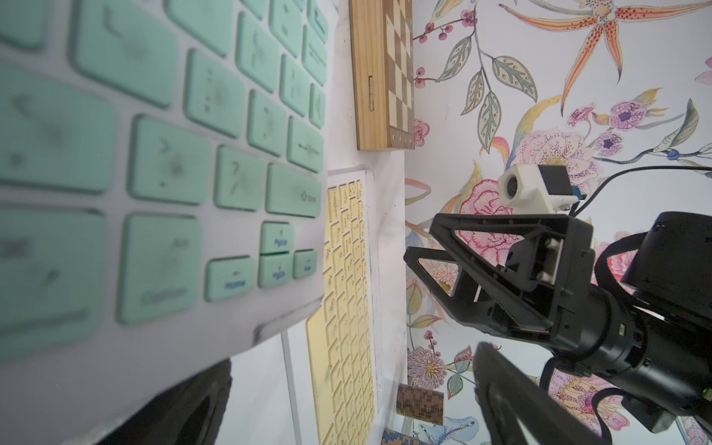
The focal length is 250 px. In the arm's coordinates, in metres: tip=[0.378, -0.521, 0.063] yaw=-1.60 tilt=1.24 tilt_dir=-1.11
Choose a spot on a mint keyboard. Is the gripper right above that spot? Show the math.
Mint keyboard: at (164, 124)
Going straight down, the gripper lands at: (257, 336)
Error right in the image ≈ -0.057 m
Error up in the image ≈ 0.067 m
Image right, in the arm's axes = (cos(yaw), sin(yaw)) = (cos(-1.60), sin(-1.60)) = (-0.029, -1.000)
Image up, in the arm's axes = (-sin(yaw), cos(yaw)) = (1.000, -0.029)
Move = error right * image right + error up * image up = -0.057 * (-0.029, -1.000) + 0.067 * (1.000, -0.029) = (0.069, 0.055) m
Goal = tip + move = (0.378, -0.521) + (0.069, 0.055) = (0.447, -0.466) m
Length of the move = sqrt(0.069^2 + 0.055^2) = 0.088 m
Lined up (within 0.02 m)? 0.088 >= 0.02, so no
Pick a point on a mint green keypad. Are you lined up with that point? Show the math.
Mint green keypad: at (124, 53)
Going straight down, the gripper lands at: (257, 336)
Error right in the image ≈ -0.063 m
Error up in the image ≈ 0.076 m
Image right, in the arm's axes = (cos(yaw), sin(yaw)) = (cos(-1.60), sin(-1.60)) = (-0.029, -1.000)
Image up, in the arm's axes = (-sin(yaw), cos(yaw)) = (1.000, -0.029)
Move = error right * image right + error up * image up = -0.063 * (-0.029, -1.000) + 0.076 * (1.000, -0.029) = (0.078, 0.061) m
Goal = tip + move = (0.378, -0.521) + (0.078, 0.061) = (0.456, -0.460) m
Length of the move = sqrt(0.078^2 + 0.061^2) = 0.099 m
Lined up (within 0.02 m)? 0.099 >= 0.02, so no
